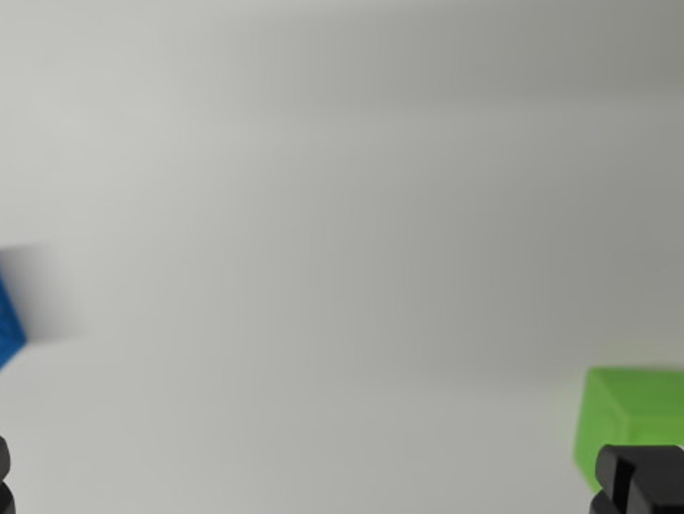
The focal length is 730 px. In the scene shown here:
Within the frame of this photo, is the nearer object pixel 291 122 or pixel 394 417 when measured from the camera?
pixel 291 122

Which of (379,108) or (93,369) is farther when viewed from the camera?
(93,369)

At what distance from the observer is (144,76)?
35.0 centimetres

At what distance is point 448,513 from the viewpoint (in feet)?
1.374

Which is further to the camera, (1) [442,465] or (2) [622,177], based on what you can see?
(1) [442,465]

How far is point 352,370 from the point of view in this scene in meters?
0.394

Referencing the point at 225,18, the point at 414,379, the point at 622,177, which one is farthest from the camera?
the point at 414,379

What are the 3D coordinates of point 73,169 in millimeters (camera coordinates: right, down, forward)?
(-133, -44, 362)

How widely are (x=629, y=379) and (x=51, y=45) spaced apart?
33.0 centimetres

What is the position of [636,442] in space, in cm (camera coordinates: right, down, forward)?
(13.5, 8.5, 34.4)

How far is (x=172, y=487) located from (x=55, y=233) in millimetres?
156

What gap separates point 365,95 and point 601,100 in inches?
4.42

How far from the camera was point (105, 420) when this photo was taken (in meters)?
0.400

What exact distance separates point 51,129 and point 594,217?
0.271 m

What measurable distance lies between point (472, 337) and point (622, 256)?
0.279 feet

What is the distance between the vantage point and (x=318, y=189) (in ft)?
1.201

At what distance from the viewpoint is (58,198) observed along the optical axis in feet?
1.201

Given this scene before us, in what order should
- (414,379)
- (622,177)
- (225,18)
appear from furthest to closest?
(414,379), (622,177), (225,18)

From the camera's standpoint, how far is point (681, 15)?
347mm

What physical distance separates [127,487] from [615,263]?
290 mm

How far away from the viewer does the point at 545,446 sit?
0.408 meters

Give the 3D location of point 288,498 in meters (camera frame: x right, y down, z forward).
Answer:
(-0.030, 0.137, 0.415)

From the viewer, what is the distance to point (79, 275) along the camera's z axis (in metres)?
0.377
